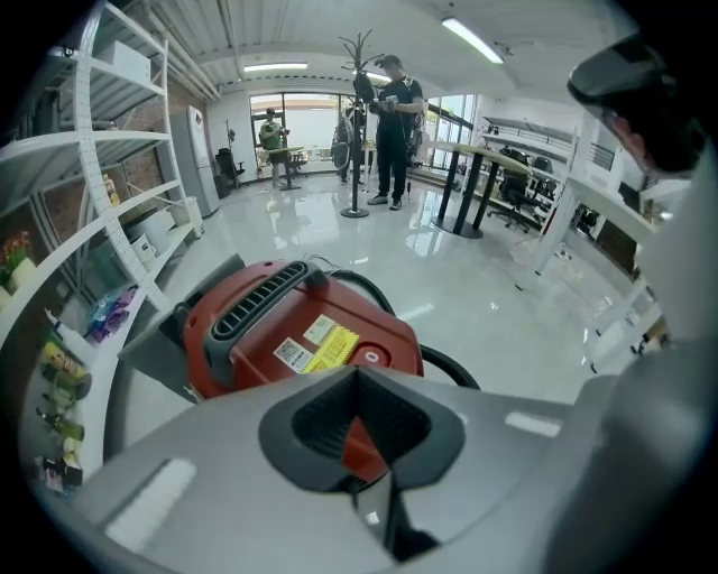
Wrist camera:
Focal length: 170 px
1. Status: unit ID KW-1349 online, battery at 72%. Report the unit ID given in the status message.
KW-1349
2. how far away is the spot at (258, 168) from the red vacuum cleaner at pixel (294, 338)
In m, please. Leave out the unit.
5.21
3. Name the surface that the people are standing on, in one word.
Floor
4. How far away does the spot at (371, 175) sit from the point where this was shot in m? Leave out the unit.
3.96
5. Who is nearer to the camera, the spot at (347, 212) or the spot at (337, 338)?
spot at (337, 338)
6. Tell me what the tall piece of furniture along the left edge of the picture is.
It is a white shelving unit.
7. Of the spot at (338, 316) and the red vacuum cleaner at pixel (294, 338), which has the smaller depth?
red vacuum cleaner at pixel (294, 338)
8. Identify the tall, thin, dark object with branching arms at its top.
It is a coat rack.
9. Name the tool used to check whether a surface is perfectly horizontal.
A spirit level
